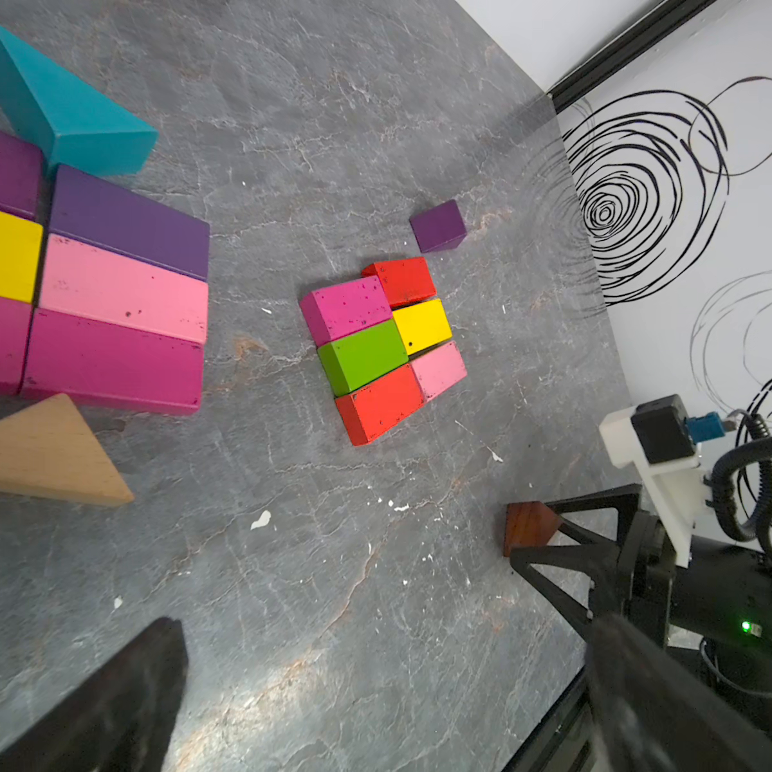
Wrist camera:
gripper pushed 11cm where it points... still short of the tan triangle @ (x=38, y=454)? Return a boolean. False
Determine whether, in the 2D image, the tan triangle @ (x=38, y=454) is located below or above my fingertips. Above
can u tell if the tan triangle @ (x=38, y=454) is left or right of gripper Left
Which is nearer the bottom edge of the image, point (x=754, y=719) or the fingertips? Point (x=754, y=719)
